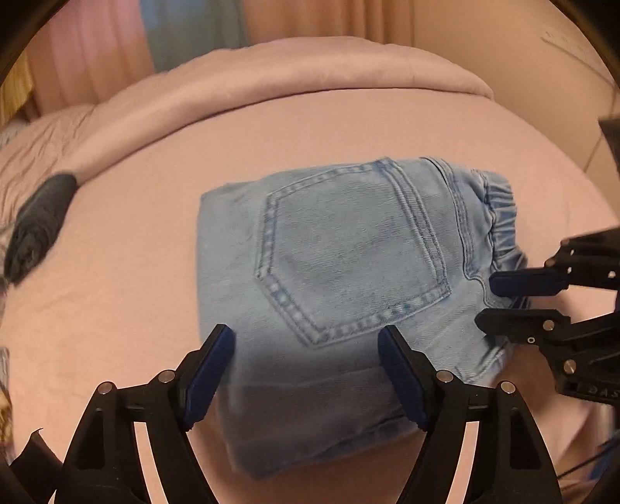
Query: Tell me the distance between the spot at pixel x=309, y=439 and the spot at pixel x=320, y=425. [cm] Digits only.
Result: 1.0
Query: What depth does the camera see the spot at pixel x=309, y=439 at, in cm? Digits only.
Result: 9.5
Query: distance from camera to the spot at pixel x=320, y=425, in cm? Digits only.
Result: 9.8
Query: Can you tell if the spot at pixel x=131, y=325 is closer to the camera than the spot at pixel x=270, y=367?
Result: no
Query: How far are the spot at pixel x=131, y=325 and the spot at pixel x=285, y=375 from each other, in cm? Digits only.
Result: 12.8
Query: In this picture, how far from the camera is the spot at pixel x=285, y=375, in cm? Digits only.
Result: 11.0
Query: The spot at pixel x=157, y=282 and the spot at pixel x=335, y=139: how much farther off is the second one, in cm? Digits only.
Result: 10.3
